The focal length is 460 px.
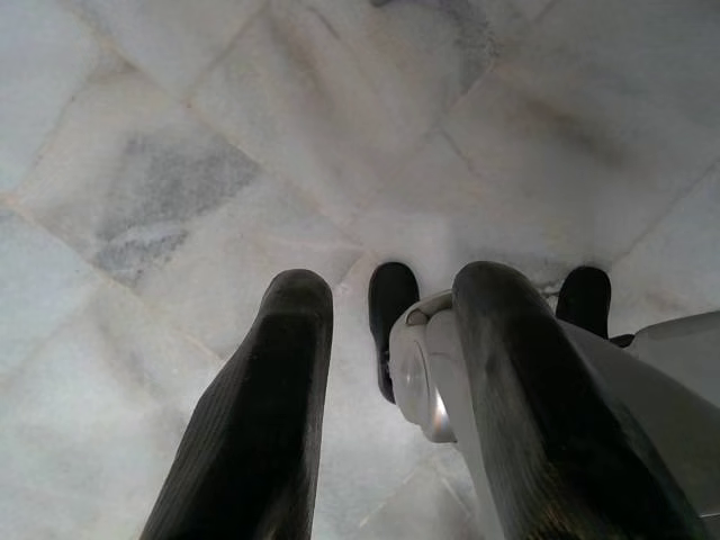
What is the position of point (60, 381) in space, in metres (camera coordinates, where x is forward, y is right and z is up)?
(0.638, -0.425, -0.158)

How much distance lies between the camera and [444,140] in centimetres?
62.3

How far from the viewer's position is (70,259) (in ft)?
2.047

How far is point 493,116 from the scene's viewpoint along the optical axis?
62.2 centimetres

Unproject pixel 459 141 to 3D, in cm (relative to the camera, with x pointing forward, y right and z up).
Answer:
(62.3, 13.1, 17.4)

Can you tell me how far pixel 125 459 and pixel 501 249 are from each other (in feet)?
2.000

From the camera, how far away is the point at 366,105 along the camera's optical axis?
617 millimetres

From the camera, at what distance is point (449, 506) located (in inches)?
25.86

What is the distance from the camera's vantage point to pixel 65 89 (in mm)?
606

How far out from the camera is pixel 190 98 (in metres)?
0.611

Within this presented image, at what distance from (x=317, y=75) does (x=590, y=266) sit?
0.458m

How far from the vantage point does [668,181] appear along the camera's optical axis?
635 mm

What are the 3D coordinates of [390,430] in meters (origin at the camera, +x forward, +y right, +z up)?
(0.647, 0.039, -0.228)

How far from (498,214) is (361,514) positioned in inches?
18.47

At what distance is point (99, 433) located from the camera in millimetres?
645

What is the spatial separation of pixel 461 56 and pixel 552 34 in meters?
0.128

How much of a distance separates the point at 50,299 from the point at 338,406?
0.425 meters

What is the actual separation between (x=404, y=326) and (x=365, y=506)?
1.397ft
